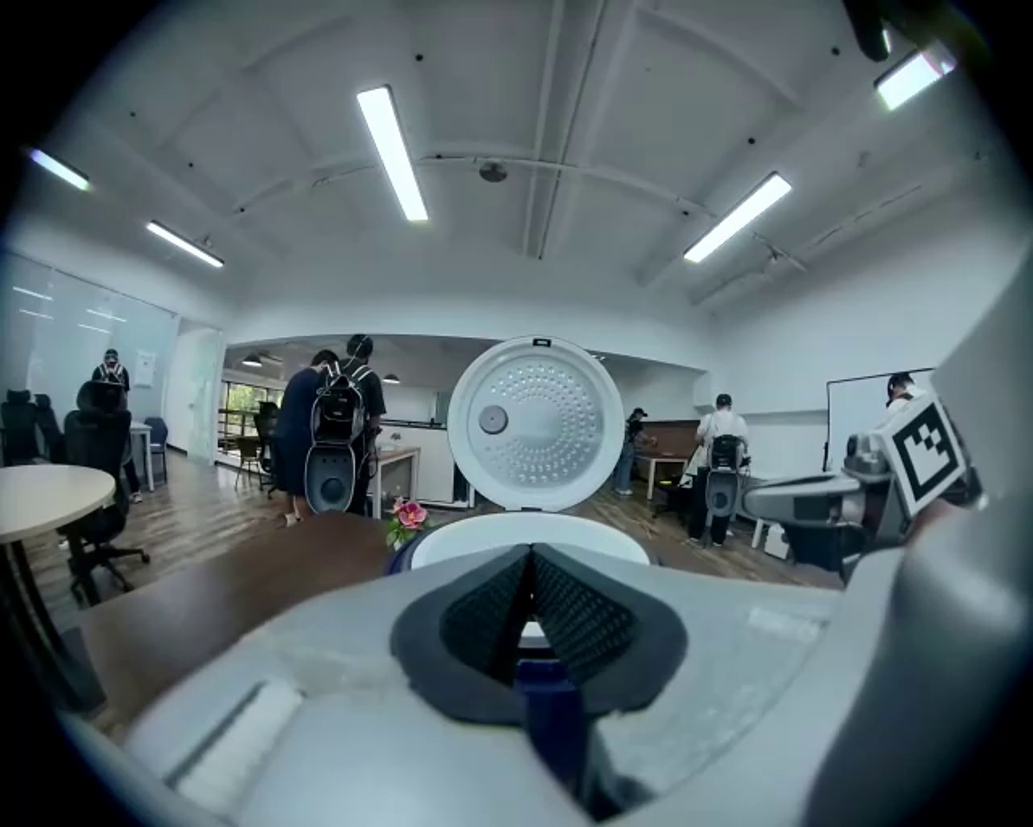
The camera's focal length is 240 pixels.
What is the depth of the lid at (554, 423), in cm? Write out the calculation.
Real size ≈ 26.7 cm
Edges: (447, 423), (623, 423)
Size in pixels = 623 − 447 = 176 px
Depth = focal length × real size ÷ size in pixels = 240 × 26.7 ÷ 176 = 36.4 cm
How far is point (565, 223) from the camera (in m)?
2.172
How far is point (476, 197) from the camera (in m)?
2.017
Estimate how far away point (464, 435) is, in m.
0.360
